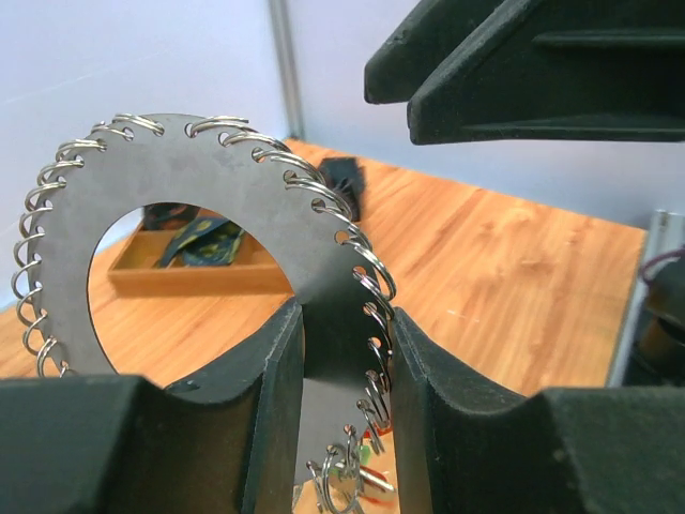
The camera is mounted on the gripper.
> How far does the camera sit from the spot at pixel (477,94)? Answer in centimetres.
around 10.3 centimetres
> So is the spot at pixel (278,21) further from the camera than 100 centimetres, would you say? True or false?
false
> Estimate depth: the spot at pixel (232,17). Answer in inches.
around 29.6 inches
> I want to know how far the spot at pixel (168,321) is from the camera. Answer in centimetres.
around 54.2 centimetres
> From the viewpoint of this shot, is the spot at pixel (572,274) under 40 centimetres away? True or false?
false
